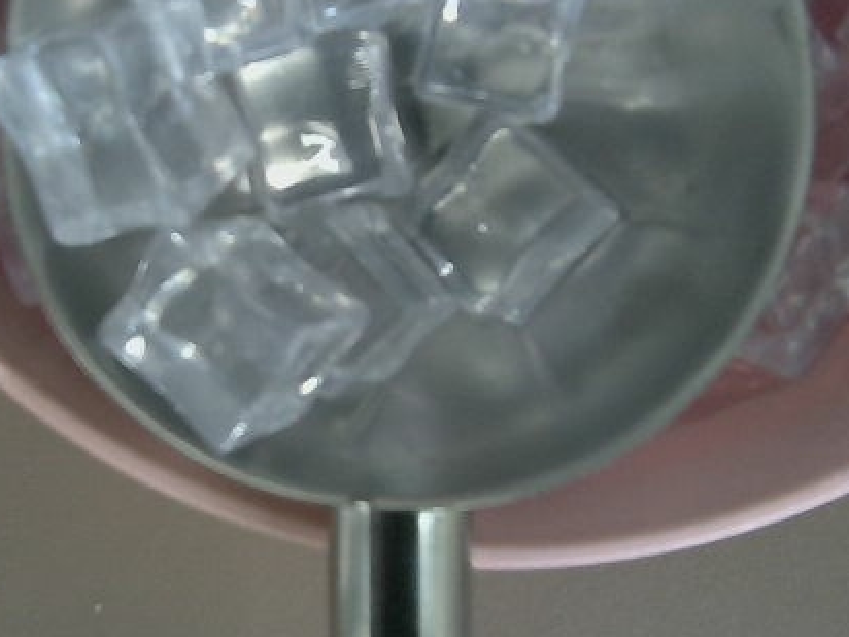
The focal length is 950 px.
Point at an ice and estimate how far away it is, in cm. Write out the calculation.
Position in the image: (227, 320)
Edge pixels: (144, 255), (313, 399)
Apparent size = √((313 − 144)² + (399 − 255)²) = 222 px
Physical size ≈ 3.0 cm
Distance = focal length × physical size / apparent size = 950 × 3.0 / 222 = 12.8 cm
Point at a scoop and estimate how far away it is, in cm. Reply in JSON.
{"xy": [685, 114], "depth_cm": 12.4}
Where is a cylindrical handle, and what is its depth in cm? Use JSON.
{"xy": [396, 561], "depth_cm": 11.6}
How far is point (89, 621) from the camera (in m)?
0.219
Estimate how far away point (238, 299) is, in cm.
12.5
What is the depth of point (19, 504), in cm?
21.8
